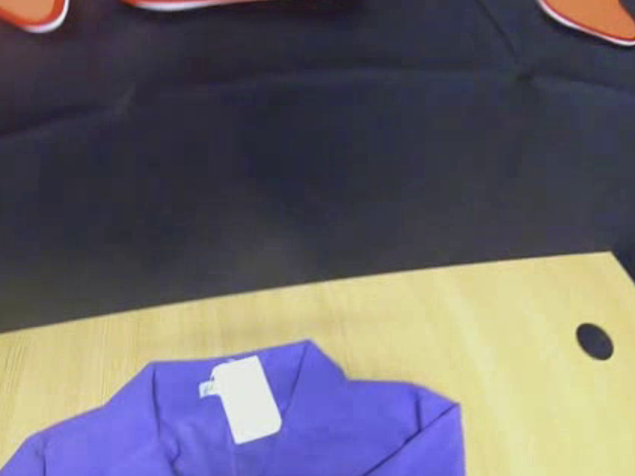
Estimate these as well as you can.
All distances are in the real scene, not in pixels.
The distance from the point at x=55, y=434 to the point at x=223, y=309 is 24.8 cm.
The distance from the point at x=312, y=95 to the point at x=282, y=407 is 30.7 cm.
The point at x=483, y=436 and the point at x=468, y=372 are 7.9 cm apart.
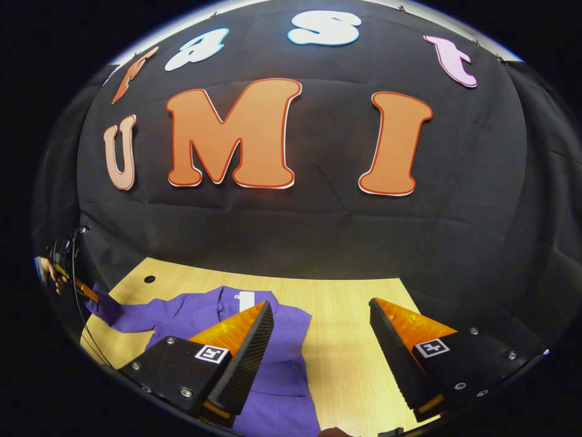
The distance from the point at x=245, y=328 to the point at x=306, y=247 is 47.6 cm.
The distance from the point at x=364, y=261 to the point at x=190, y=179 is 59.3 cm.
The point at x=408, y=154 and the point at x=424, y=289 are 60.2 cm apart.
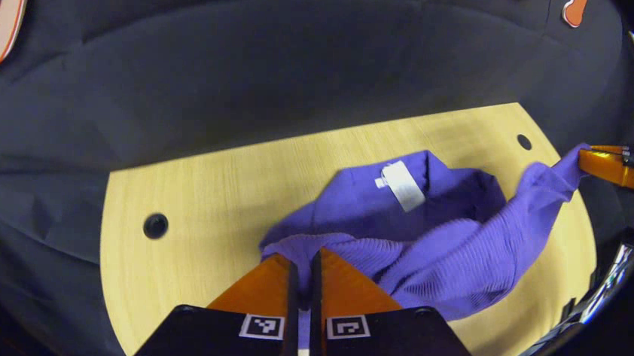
The distance from the point at x=416, y=13 to the point at x=142, y=124 is 37.6 cm.
The distance from the point at x=223, y=320 to the point at x=437, y=186 is 41.3 cm.
The point at x=495, y=153 and the point at x=348, y=322 are 57.1 cm apart.
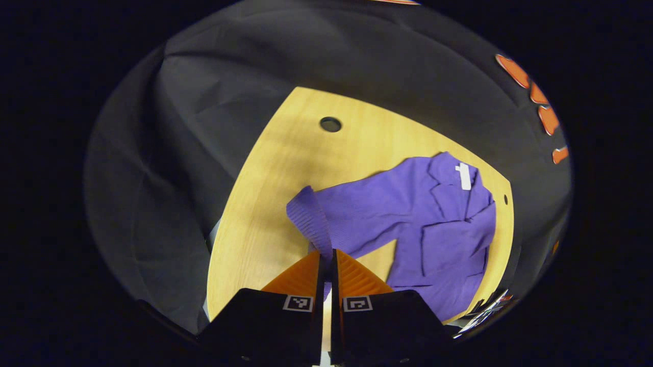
The distance from the point at x=346, y=311 to the point at x=307, y=287 is 3.1 cm.
The distance from the point at x=463, y=183 to the point at x=277, y=93 is 66.3 cm.
The point at x=414, y=177 and the point at x=340, y=136 are 21.1 cm apart.
